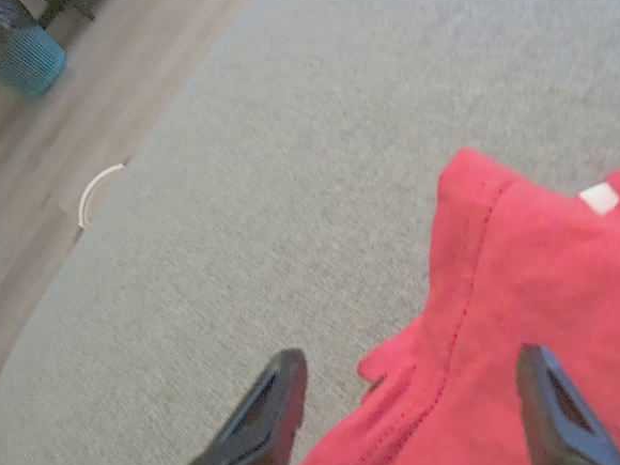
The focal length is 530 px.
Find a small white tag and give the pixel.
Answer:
(600, 198)

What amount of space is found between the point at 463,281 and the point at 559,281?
0.036 m

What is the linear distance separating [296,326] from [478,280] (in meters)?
0.084

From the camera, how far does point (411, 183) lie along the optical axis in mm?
229

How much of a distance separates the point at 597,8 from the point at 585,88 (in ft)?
0.138

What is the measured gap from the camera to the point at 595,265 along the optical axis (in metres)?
0.150

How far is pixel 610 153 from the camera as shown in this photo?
0.549 feet

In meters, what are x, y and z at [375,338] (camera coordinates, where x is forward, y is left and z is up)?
(0.200, -0.025, -0.041)

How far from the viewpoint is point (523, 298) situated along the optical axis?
0.165 m

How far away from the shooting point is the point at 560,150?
183mm

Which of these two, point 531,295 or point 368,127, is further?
point 368,127

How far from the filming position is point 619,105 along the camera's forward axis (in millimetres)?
175

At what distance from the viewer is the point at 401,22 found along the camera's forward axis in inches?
11.63

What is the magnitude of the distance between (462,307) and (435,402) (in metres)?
0.035

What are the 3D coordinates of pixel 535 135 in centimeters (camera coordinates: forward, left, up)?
(19.5, -8.4, 3.7)

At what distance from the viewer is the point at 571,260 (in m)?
0.157

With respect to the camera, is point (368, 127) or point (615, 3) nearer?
point (615, 3)
